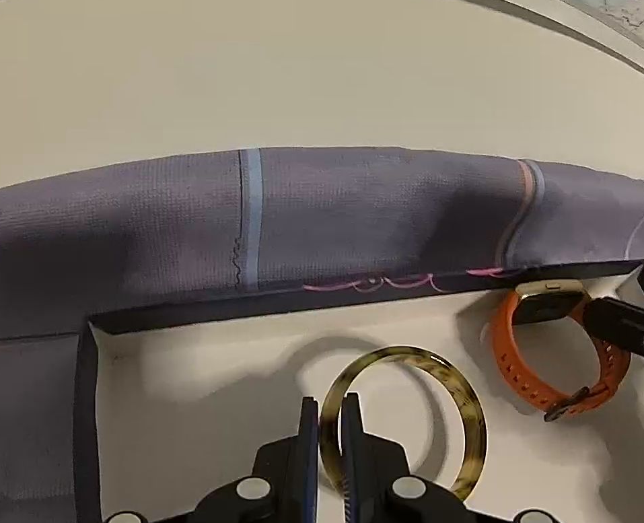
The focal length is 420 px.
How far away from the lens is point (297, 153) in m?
0.20

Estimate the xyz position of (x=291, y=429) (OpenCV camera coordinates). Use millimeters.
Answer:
(-11, 61, 140)

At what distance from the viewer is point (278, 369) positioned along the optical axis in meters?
0.15

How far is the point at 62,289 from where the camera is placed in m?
0.18

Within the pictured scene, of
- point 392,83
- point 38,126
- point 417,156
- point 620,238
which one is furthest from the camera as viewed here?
point 620,238

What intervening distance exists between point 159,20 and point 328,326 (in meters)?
0.14

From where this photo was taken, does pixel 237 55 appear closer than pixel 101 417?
No

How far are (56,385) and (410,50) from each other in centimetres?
21.6

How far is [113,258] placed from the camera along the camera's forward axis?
17.8 centimetres

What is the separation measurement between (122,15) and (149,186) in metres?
0.08

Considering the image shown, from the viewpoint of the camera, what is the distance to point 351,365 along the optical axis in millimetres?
148

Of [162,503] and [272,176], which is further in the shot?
[272,176]

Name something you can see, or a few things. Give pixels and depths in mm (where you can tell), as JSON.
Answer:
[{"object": "watch", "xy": [503, 340], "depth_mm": 163}, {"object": "tortoiseshell bangle", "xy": [470, 414]}, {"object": "shallow box", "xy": [89, 380], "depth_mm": 117}]

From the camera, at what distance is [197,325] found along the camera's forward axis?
14.1 cm

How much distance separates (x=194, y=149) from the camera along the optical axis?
18.4 cm

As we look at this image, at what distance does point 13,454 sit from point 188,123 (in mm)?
160

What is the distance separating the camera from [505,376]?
15.9cm

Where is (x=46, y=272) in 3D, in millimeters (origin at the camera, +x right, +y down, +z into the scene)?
(-133, 2, 168)
